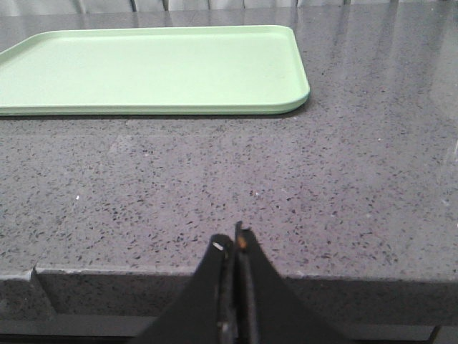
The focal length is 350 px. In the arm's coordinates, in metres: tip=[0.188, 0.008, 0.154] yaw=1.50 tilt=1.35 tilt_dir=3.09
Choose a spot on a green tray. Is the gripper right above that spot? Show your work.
Green tray: at (151, 68)
Where the gripper would land: below the image
Error right in the image ≈ -0.095 m
Error up in the image ≈ 0.323 m
Image right, in the arm's axes = (cos(yaw), sin(yaw)) = (cos(1.50), sin(1.50)) = (0.071, 0.997)
Image up, in the arm's axes = (-sin(yaw), cos(yaw)) = (-0.997, 0.071)
Move = error right × image right + error up × image up = -0.095 × (0.071, 0.997) + 0.323 × (-0.997, 0.071) = (-0.329, -0.072) m
Goal = tip + move = (0.188, 0.008) + (-0.329, -0.072) = (-0.141, -0.064) m
Distance to move = √((-0.329)² + (-0.072)²) = 0.337 m
Lined up (within 0.02 m)? 0.337 ≥ 0.02, so no
